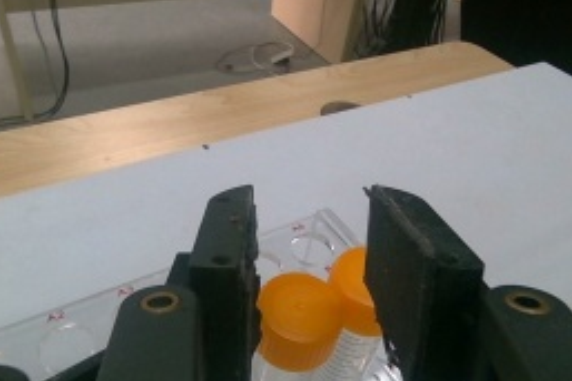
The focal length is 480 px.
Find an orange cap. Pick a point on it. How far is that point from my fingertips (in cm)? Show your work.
Where the fingertips would meet: pixel (306, 248), depth ~ 11.2 cm
Orange cap: pixel (297, 304), depth ~ 9.8 cm
Forward = object depth - fingertip depth = 9.8 - 11.2 = -1.4 cm
Right of the fingertips ~ -0.3 cm
Down from the fingertips ~ 1.1 cm
Straight-line distance = sqrt(forward**2 + right**2 + down**2) = sqrt((-1.4)**2 + (-0.3)**2 + 1.1**2) = 1.8 cm
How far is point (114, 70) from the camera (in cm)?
171.4
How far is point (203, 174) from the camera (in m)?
0.324
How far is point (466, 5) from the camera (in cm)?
132.1
